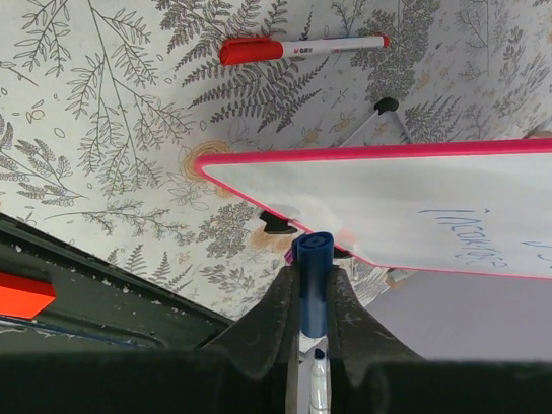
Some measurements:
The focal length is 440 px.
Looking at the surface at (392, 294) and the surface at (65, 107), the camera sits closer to the surface at (65, 107).
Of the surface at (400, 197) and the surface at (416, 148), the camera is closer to the surface at (416, 148).
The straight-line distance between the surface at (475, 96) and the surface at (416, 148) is 33.3 centimeters.
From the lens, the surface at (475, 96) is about 49.1 centimeters away.
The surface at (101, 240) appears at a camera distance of 34.3 centimeters.
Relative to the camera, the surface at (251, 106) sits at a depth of 32.2 centimeters.
